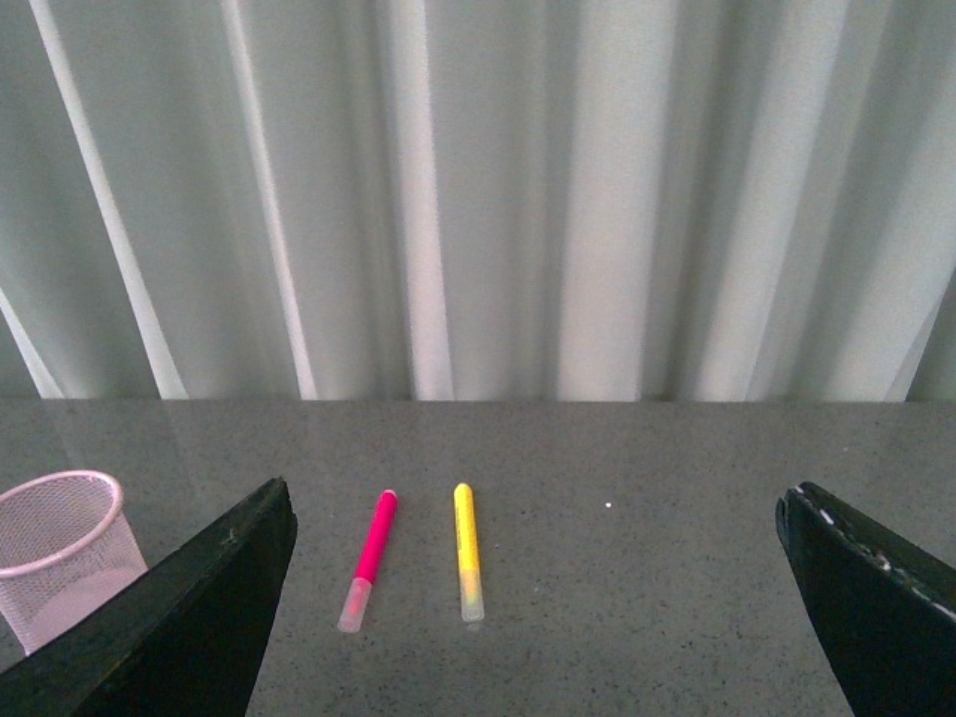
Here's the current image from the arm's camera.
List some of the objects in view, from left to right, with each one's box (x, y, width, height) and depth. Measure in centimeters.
pink mesh basket: [0, 471, 146, 183]; 39.0 cm
pink marker: [338, 490, 59, 143]; 42.0 cm
yellow marker: [454, 484, 30, 139]; 43.1 cm

